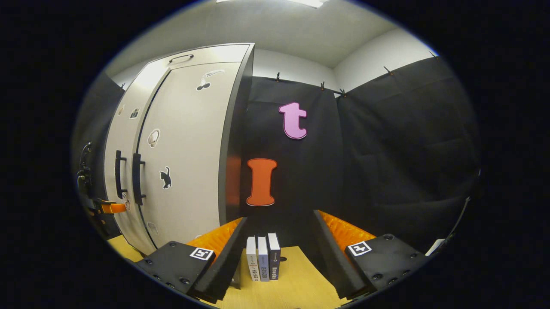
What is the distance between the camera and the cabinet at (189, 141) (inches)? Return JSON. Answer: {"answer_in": 10.2}
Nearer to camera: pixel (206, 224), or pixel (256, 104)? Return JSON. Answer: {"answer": "pixel (206, 224)"}
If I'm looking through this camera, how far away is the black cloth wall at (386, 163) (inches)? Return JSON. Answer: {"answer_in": 21.9}
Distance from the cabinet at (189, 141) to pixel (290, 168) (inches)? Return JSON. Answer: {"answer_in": 23.1}
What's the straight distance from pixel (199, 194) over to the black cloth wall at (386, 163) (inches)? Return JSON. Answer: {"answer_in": 32.4}
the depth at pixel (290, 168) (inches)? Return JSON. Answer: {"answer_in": 30.1}
